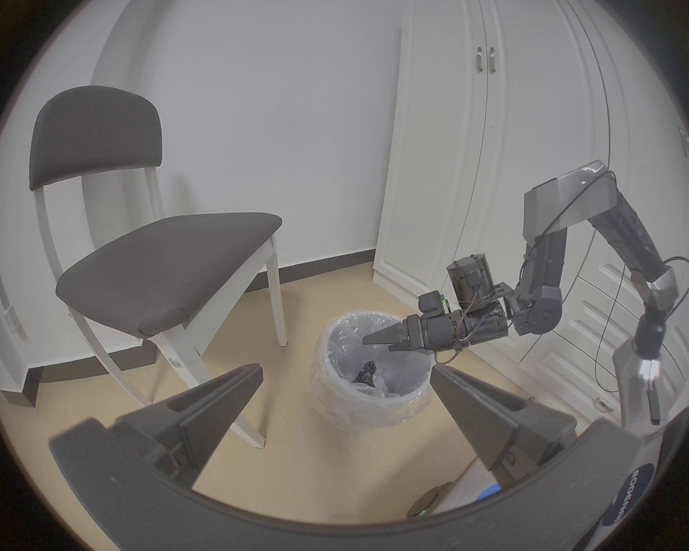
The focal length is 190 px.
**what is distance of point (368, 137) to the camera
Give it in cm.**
About 83.5 cm

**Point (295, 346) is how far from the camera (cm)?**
About 61.4 cm

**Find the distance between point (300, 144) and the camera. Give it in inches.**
About 26.9 in

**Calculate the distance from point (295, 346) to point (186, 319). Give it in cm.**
About 53.0 cm

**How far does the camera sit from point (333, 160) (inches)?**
About 31.7 in

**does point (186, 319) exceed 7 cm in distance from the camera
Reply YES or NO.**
YES

